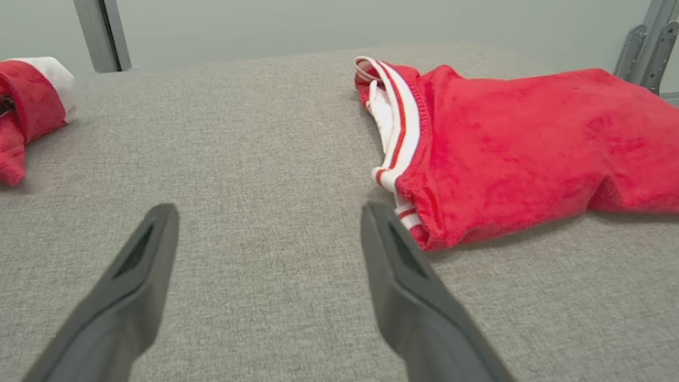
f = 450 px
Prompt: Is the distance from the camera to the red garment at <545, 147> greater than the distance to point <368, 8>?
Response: no

